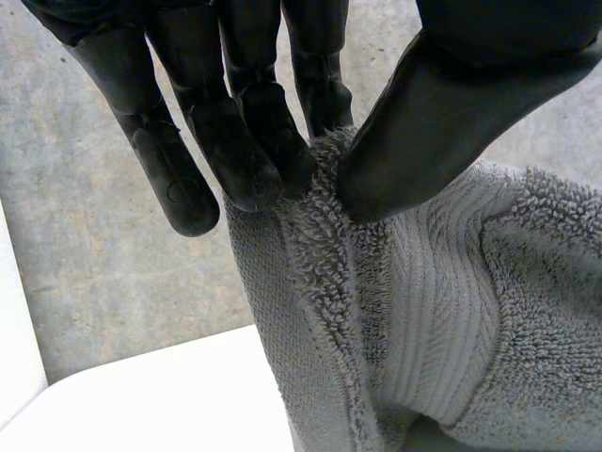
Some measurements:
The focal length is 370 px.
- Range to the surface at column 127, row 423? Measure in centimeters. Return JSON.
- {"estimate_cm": 39.0}
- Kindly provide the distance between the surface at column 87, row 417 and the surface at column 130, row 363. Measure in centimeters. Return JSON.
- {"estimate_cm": 14.3}
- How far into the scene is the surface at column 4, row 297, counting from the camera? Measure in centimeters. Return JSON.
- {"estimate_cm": 49.0}
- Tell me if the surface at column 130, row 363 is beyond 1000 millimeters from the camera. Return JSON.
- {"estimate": false}
